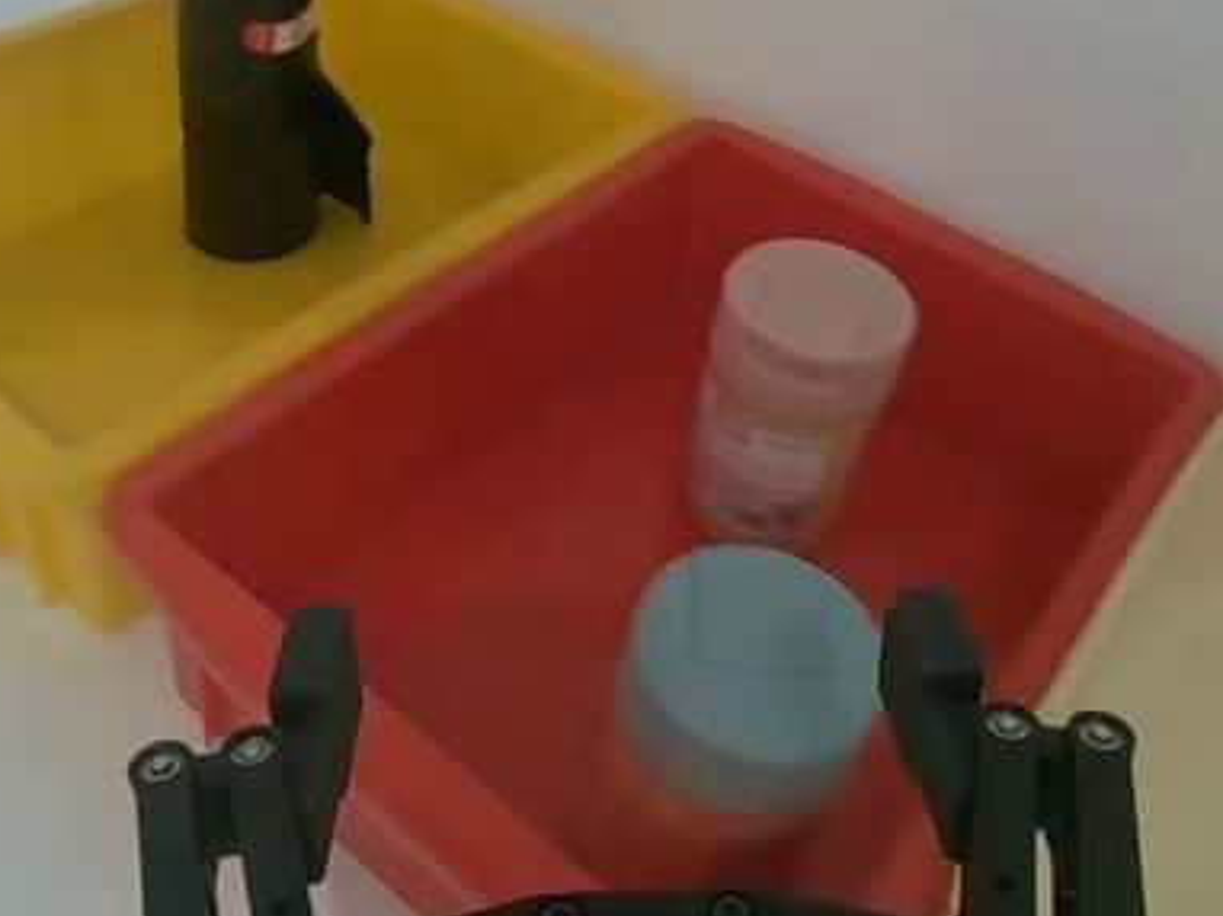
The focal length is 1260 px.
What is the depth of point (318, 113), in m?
0.413
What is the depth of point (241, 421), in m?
0.286
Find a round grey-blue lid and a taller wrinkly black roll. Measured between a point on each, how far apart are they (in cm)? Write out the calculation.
Round grey-blue lid: at (750, 658), depth ~ 23.6 cm
Taller wrinkly black roll: at (276, 142), depth ~ 40.3 cm
Gap in the image plane ~ 17.9 cm
Depth gap = 40.3 - 23.6 = 16.7 cm
Total distance = sqrt(gap in the image plane**2 + depth gap**2) = sqrt(17.9**2 + 16.7**2) = 24.5 cm
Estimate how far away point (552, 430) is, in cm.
38.8
